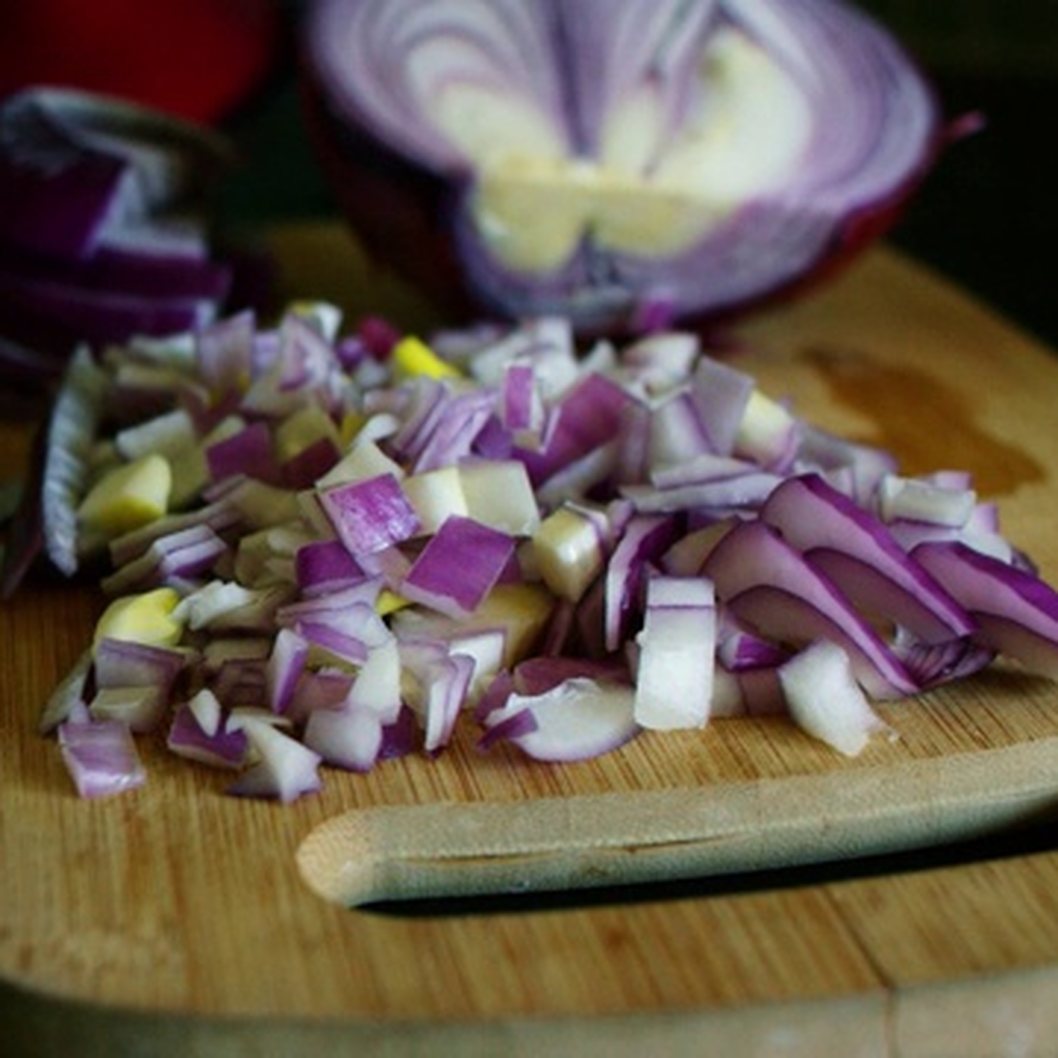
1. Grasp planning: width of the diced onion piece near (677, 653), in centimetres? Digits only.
0.8
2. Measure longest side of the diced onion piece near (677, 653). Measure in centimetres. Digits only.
1.7
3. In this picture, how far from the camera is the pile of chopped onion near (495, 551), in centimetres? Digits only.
36.9
